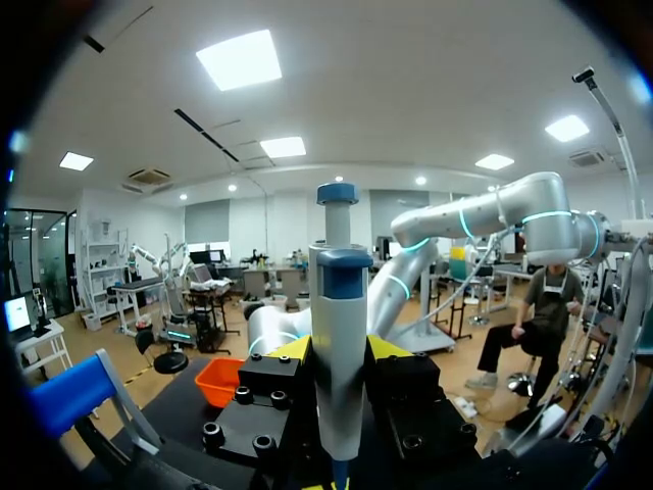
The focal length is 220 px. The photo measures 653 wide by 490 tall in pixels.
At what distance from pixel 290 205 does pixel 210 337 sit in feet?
11.833

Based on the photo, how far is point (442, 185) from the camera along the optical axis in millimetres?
4697

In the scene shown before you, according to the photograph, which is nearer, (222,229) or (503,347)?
(503,347)

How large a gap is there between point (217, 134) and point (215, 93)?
0.856 meters

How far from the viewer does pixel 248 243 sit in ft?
16.967

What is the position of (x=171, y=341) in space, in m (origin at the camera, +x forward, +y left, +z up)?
(2.021, 2.120, -1.105)

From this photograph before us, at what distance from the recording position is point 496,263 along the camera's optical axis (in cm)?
338.8

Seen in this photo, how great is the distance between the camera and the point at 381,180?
448.5cm

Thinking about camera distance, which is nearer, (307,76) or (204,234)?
(307,76)

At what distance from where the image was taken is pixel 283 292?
3770 millimetres

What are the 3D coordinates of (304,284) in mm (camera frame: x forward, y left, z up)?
(3756, 568, -507)

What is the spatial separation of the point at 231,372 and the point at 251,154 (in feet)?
10.787

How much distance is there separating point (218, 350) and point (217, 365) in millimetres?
1955

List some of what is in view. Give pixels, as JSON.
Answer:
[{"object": "pipette", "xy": [339, 348]}]

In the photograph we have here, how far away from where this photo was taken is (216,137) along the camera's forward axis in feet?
7.175

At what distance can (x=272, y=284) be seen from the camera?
3.953m

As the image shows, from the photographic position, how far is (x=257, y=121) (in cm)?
206.6

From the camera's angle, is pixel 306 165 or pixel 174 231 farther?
pixel 174 231
